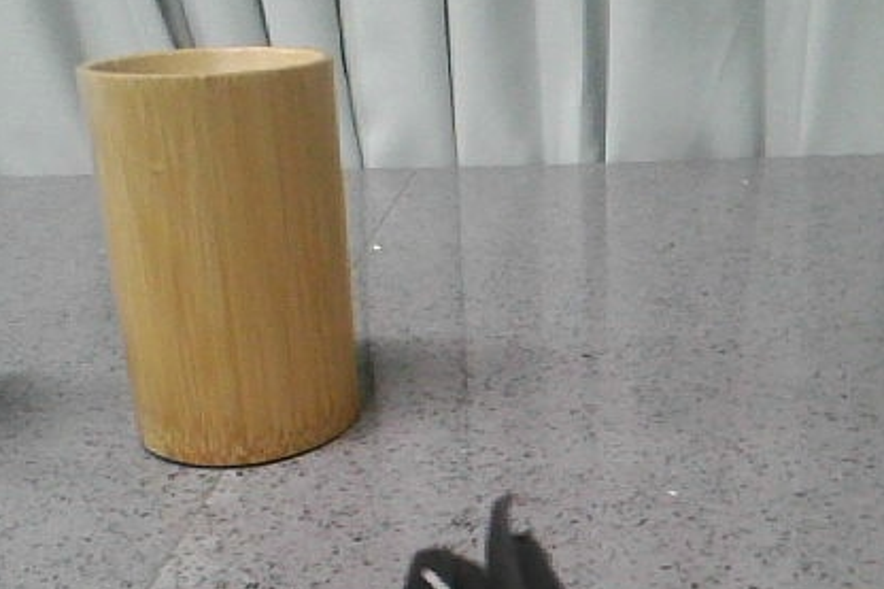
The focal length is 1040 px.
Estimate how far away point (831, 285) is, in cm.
49.4
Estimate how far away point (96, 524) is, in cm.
32.7
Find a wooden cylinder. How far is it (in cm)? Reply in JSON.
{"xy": [215, 139], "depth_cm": 31.6}
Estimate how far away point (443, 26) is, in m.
0.738
